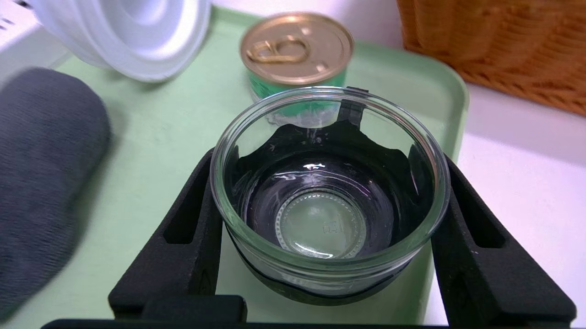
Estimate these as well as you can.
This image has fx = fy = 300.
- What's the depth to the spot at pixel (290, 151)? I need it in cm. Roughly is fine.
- 14 centimeters, roughly.
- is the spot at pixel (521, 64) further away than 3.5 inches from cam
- yes
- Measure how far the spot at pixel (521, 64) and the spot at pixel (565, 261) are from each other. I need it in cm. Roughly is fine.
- 11 centimeters or so.
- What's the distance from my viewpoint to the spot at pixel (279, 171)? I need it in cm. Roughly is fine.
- That's 14 centimeters.
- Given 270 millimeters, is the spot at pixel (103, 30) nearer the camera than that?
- yes
